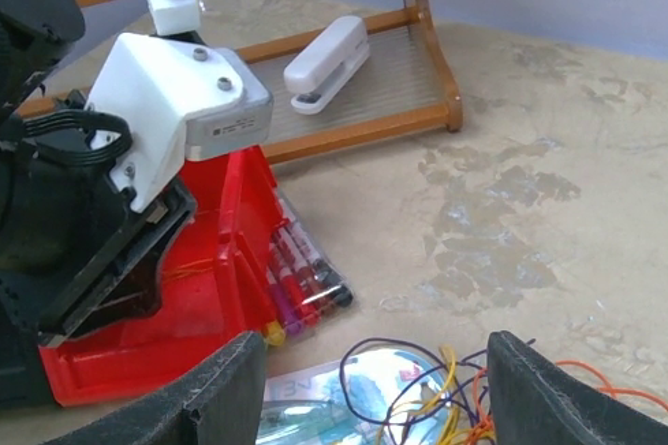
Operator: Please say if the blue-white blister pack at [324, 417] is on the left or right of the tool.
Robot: left
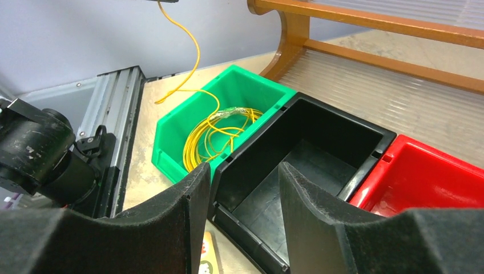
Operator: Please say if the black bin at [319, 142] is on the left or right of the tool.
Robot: right
